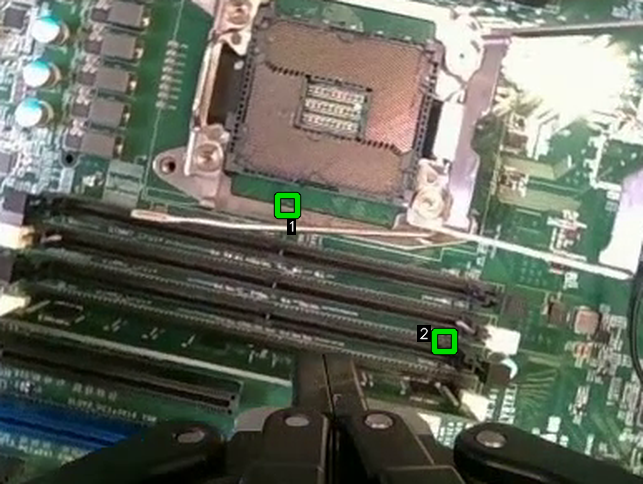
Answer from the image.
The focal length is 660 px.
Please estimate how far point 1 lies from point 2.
Approx. 64 millimeters
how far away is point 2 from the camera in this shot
Approx. 209 millimeters
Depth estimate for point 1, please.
Approx. 206 millimeters
